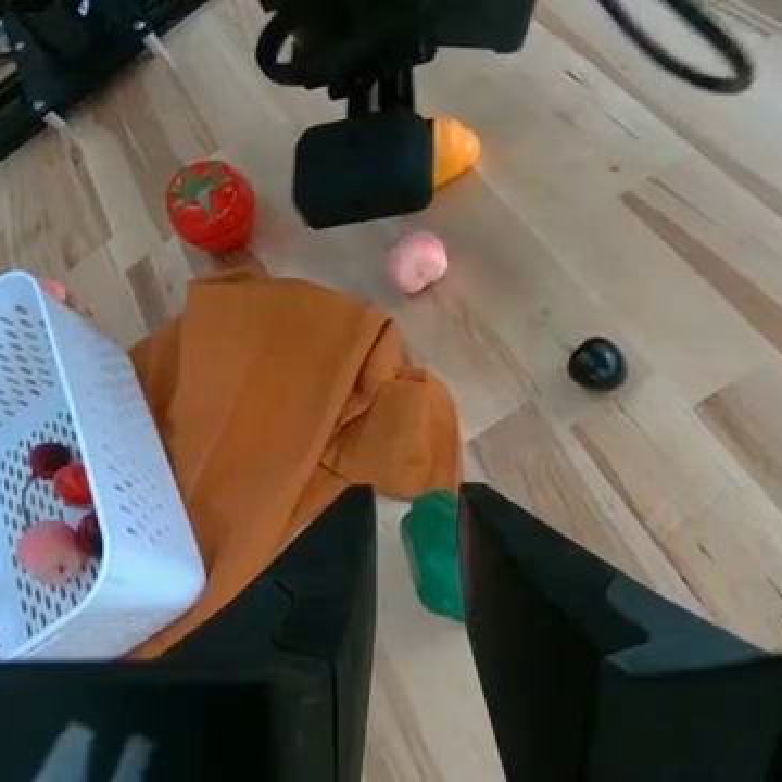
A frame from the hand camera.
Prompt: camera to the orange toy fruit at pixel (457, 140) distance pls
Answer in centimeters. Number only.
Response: 39.3

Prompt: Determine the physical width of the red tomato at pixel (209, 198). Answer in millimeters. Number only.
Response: 54

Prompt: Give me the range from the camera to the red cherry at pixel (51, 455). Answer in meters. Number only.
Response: 0.406

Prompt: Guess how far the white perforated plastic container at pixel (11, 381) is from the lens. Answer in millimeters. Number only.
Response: 421

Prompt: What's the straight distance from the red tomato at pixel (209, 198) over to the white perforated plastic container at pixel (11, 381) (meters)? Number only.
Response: 0.162

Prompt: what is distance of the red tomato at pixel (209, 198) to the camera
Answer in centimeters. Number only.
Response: 42.0

